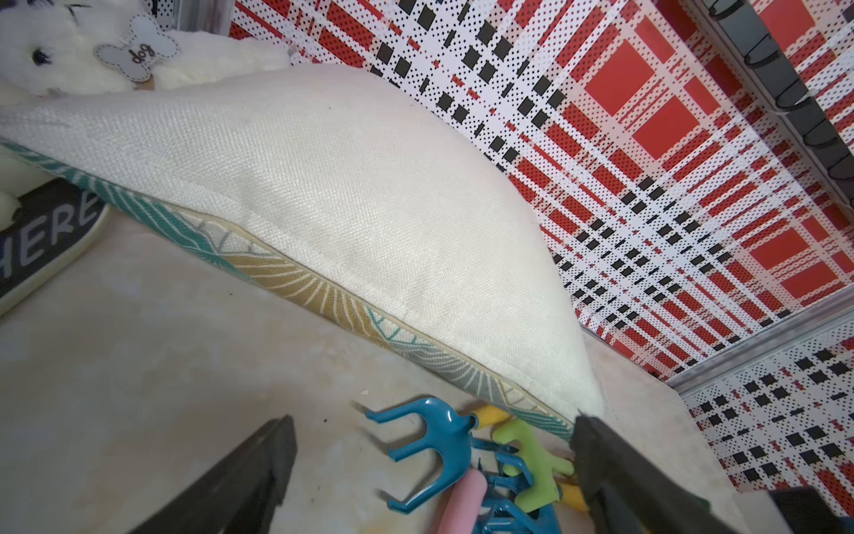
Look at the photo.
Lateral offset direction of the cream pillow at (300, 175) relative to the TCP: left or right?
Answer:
left
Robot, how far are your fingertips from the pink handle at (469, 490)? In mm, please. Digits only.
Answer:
197
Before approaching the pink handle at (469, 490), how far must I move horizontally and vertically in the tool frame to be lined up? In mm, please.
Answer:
32 right; 178 down
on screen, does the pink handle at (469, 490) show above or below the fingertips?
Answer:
below
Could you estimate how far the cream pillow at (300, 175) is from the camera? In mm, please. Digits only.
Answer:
180
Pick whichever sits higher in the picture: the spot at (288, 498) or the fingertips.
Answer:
the fingertips
